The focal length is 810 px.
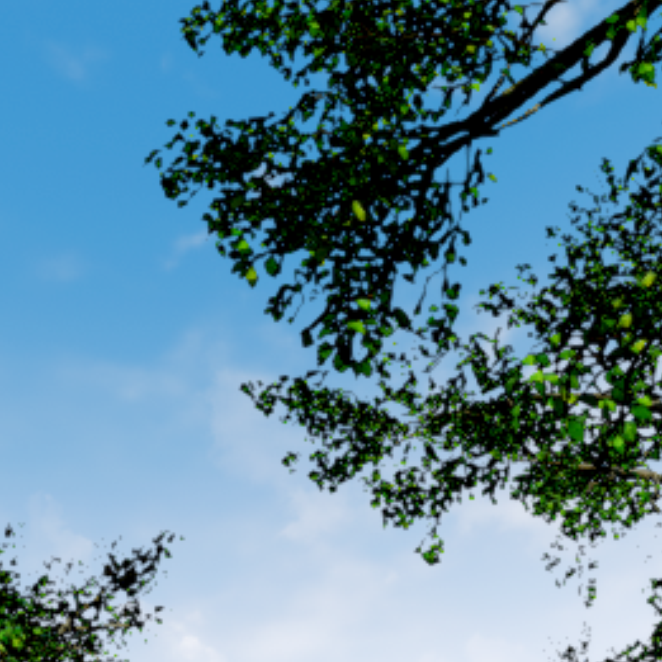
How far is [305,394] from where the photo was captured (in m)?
42.4

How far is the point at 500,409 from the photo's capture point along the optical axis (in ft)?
83.8

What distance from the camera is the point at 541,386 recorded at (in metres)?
7.47

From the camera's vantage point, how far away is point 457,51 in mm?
6300

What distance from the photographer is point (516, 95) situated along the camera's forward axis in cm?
730
